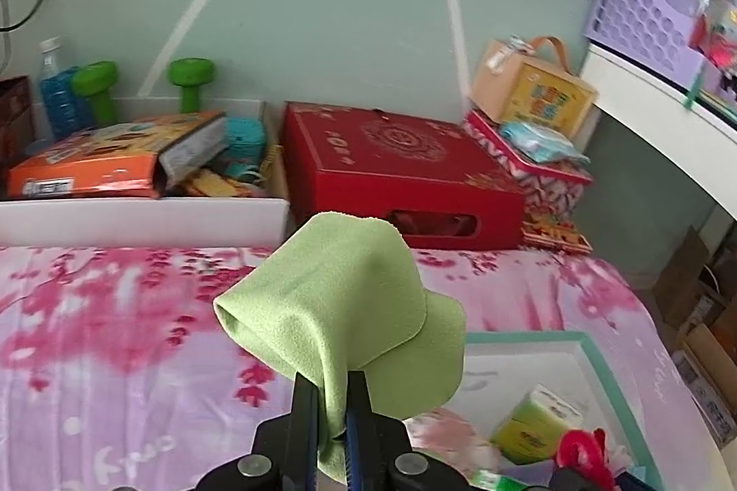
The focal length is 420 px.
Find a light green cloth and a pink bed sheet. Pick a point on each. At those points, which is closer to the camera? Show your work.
Light green cloth: at (338, 301), depth ≈ 12.1 cm
Pink bed sheet: at (1, 387), depth ≈ 23.9 cm
Comparison: 12.1 < 23.9
Closer: light green cloth
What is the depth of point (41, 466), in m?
0.21
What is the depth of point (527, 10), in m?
0.58
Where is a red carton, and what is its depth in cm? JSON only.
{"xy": [411, 172], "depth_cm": 51.5}
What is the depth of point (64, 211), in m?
0.36
